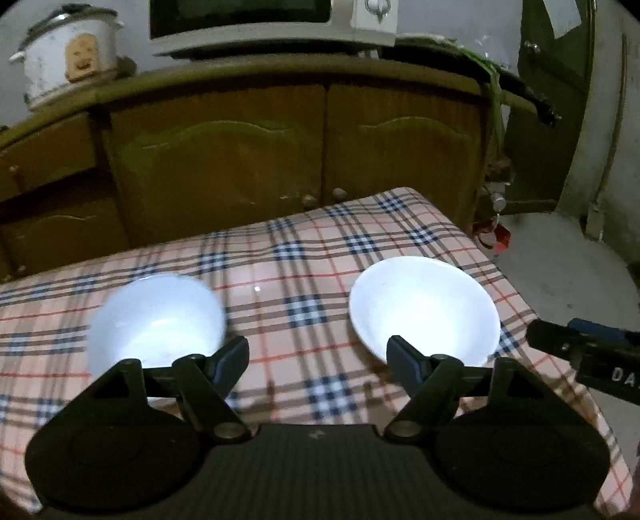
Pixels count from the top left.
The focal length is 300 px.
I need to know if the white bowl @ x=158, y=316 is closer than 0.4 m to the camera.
Yes.
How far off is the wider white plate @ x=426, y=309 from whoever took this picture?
30.2 cm.
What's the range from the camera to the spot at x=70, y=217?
42.5 cm.
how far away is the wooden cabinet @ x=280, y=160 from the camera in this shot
47.2 cm.
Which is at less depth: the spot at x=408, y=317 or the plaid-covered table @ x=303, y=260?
The spot at x=408, y=317.
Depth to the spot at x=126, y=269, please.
34.5 cm.
